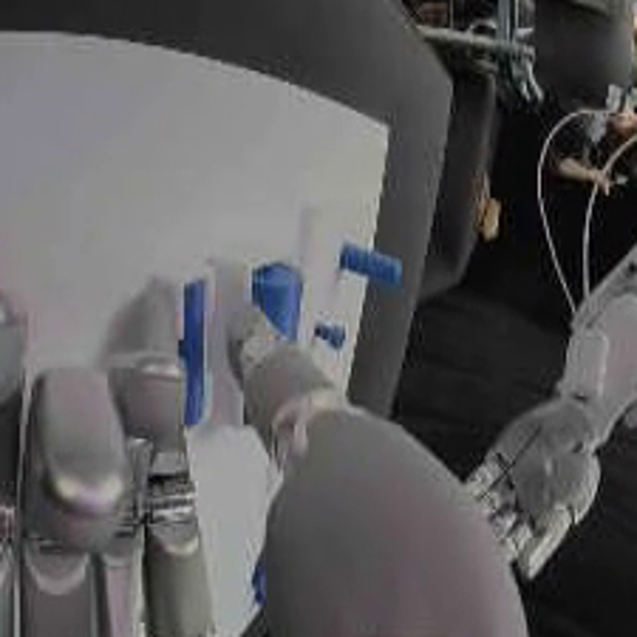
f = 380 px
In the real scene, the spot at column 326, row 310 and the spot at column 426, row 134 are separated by 33.4 centimeters, point to point.
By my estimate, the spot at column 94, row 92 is 9.6 centimeters from the camera.
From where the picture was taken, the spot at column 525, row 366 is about 216.0 centimeters away.
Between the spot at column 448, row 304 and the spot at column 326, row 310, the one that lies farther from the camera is the spot at column 448, row 304.
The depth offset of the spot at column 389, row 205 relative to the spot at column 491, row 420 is -125.7 centimeters.
